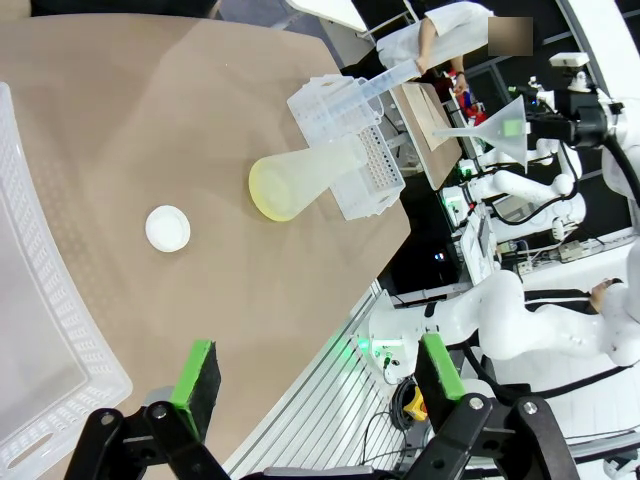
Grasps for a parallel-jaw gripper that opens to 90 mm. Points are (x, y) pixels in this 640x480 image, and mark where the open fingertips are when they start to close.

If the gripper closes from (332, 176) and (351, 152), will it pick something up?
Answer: Yes

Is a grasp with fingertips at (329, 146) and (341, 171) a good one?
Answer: No

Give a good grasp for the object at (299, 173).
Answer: [[323, 132], [346, 185]]

